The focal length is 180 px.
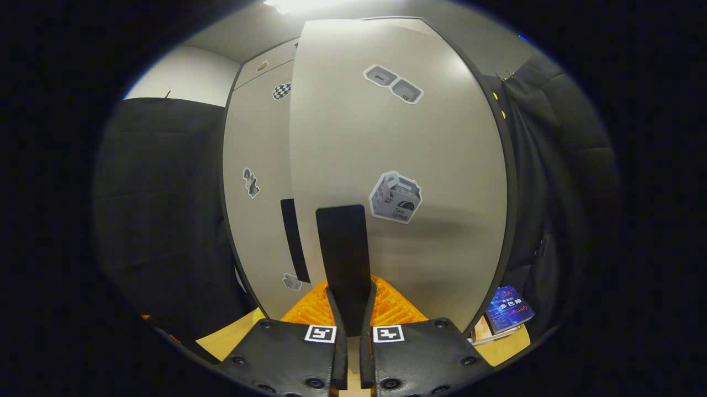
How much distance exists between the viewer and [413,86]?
5.14 inches

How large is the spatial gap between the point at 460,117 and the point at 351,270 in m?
0.178

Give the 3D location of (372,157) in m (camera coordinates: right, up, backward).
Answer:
(0.014, 0.043, -0.143)

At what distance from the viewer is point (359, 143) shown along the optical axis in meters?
0.144

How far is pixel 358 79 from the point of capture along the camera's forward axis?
0.137 m

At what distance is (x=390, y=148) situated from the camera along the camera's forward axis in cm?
14.0

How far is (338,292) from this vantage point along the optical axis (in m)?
0.120

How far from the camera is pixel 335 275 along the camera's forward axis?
0.397ft

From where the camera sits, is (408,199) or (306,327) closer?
(306,327)

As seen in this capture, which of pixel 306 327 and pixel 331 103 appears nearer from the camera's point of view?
pixel 306 327

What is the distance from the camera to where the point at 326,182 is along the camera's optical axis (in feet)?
0.497

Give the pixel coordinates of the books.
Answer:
(508,314)

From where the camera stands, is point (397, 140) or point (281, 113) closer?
point (397, 140)

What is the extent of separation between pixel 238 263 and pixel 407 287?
36.3 centimetres

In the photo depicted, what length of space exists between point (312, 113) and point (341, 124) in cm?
3.4

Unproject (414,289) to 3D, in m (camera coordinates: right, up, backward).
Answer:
(0.060, -0.098, -0.151)

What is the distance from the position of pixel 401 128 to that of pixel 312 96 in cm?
9.8

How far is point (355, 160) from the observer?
146 millimetres
